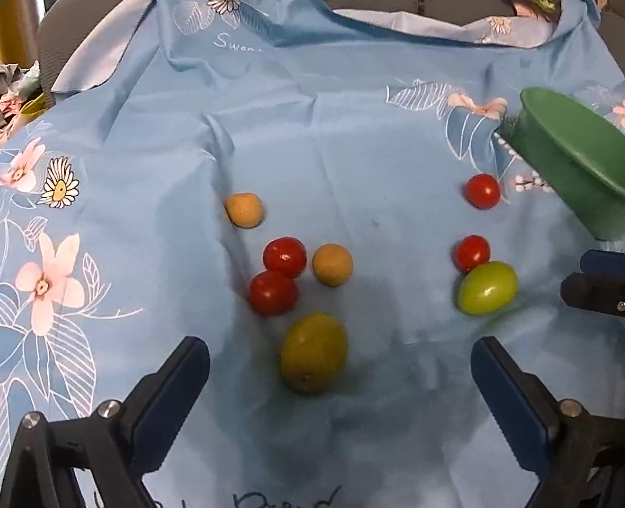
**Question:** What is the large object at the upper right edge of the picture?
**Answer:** It is a green bowl tipped on its side.

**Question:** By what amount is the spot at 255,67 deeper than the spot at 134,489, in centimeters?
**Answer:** 30.0

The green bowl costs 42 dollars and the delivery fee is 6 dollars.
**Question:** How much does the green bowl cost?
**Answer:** The green bowl costs 42 dollars.

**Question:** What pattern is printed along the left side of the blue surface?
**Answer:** It has pink and white flowers with white outlined leaves.

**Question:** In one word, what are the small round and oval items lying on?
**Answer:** Cloth

